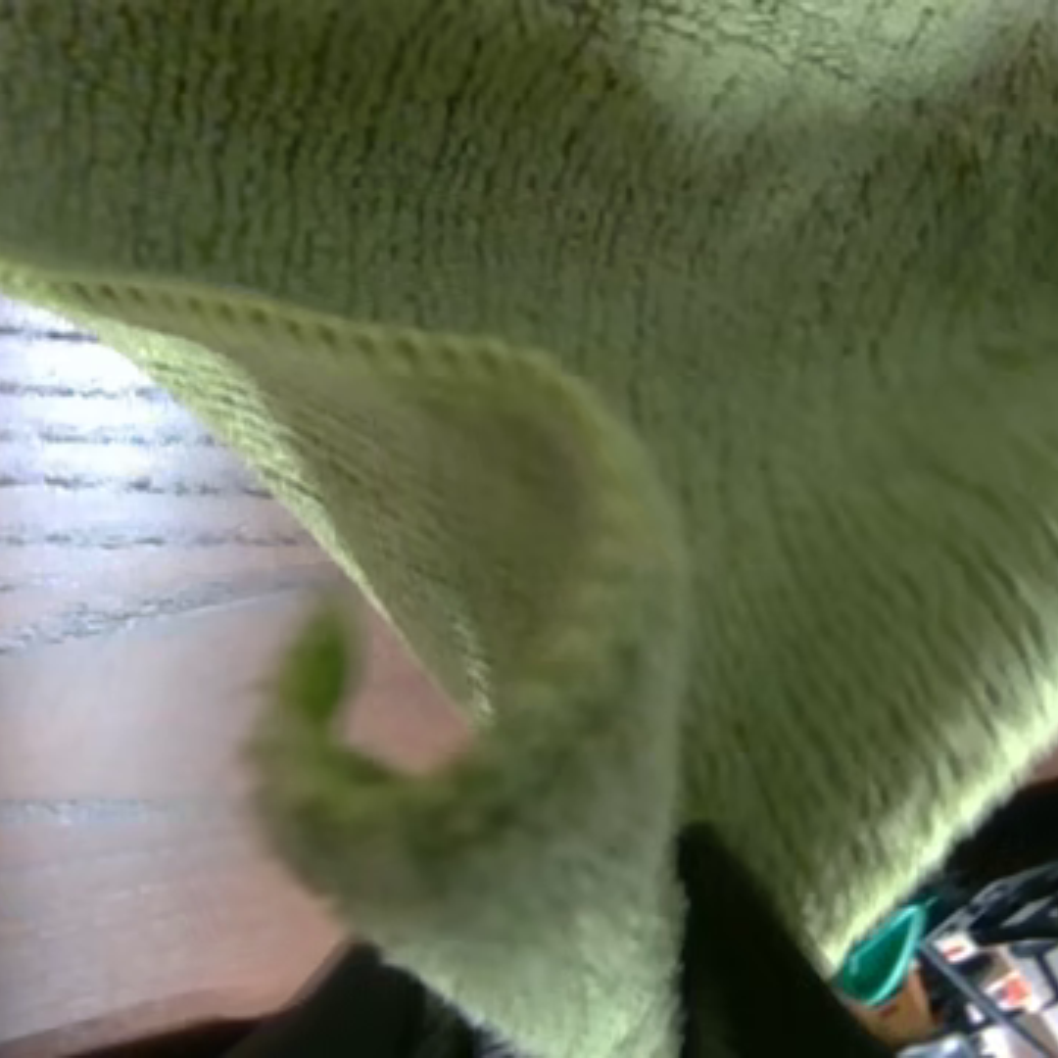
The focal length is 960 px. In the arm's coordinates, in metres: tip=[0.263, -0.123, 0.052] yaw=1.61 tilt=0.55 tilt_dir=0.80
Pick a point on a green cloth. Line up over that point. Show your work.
Green cloth: at (792, 348)
Where the gripper would land: (454, 616)
Gap right in the picture ≈ 0.059 m
Gap up in the picture ≈ 0.008 m
Picture right, in the arm's axes = (cos(yaw), sin(yaw)) = (cos(1.61), sin(1.61)) = (-0.039, 0.999)
Picture up, in the arm's axes = (-sin(yaw), cos(yaw)) = (-0.999, -0.039)
Move = gap right × picture right + gap up × picture up = 0.059 × (-0.039, 0.999) + 0.008 × (-0.999, -0.039) = (-0.010, 0.059) m
New position = tip + move = (0.263, -0.123) + (-0.010, 0.059) = (0.253, -0.064) m
Length of the move = √((-0.010)² + 0.059²) = 0.060 m
Lined up before the move (within 0.02 m)? 0.060 ≥ 0.02, so no
